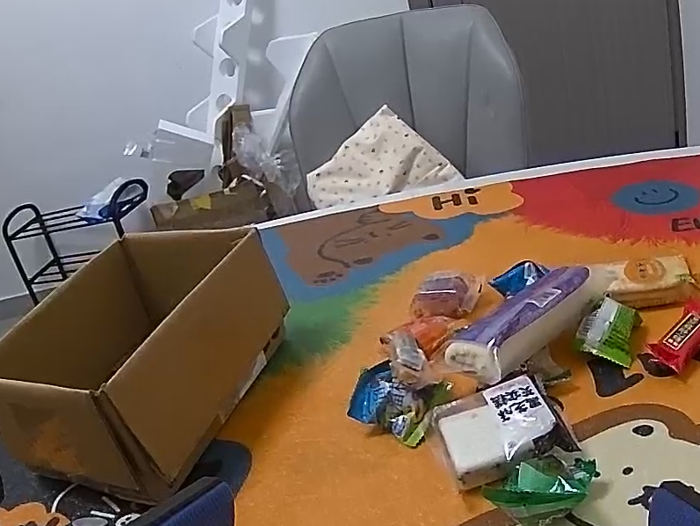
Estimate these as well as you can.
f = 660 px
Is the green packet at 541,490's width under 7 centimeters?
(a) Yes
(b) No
(a)
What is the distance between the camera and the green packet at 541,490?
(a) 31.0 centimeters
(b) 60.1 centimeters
(a)
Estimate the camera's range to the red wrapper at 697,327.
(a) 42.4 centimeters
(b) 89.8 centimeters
(a)
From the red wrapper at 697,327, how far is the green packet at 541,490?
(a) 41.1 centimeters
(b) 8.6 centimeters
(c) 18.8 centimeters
(c)
